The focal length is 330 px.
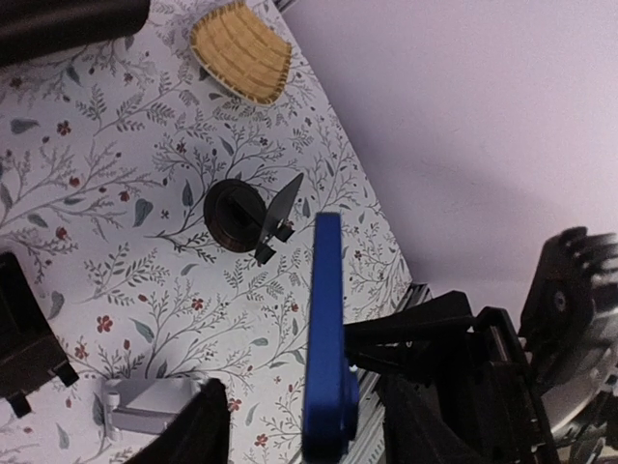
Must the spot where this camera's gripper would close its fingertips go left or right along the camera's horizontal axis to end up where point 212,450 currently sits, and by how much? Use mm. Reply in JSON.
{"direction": "left", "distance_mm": 26}

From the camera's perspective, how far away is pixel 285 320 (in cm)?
41.5

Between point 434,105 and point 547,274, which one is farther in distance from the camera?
point 434,105

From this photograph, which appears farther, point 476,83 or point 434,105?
point 434,105

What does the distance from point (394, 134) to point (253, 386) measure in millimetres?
522

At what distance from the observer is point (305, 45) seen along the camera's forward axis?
65.1cm

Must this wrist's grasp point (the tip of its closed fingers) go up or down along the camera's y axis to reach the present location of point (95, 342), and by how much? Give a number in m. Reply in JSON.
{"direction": "down", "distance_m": 0.053}

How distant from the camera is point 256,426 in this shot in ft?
1.11

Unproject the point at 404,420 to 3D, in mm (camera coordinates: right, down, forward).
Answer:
(26, 51, 74)

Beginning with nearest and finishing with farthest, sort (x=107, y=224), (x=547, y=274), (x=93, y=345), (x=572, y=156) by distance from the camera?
1. (x=547, y=274)
2. (x=93, y=345)
3. (x=107, y=224)
4. (x=572, y=156)

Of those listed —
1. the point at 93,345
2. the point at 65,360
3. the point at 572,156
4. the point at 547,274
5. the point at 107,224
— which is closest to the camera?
the point at 547,274

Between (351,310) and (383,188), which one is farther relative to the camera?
(383,188)

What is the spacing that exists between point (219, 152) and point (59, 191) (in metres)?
0.21

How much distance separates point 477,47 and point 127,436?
73.8 centimetres

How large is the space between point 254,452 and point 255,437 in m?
0.02

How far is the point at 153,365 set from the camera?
28.1 cm

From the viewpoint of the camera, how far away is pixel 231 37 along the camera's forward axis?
45.5 cm

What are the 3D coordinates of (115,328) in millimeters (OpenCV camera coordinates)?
(-179, 95, 265)

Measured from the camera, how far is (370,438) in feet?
1.54

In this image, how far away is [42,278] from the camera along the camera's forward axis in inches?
8.90

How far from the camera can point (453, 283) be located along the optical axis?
68.9cm

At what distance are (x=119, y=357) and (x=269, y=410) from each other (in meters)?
0.19

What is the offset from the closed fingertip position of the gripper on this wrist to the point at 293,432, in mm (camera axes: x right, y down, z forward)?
(-17, 215, 279)

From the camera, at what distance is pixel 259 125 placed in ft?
1.55

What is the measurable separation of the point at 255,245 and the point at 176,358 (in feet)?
0.55

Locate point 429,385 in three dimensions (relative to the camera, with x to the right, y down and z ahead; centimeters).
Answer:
(7.3, 9.3, 17.1)

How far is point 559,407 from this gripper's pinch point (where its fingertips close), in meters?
0.14
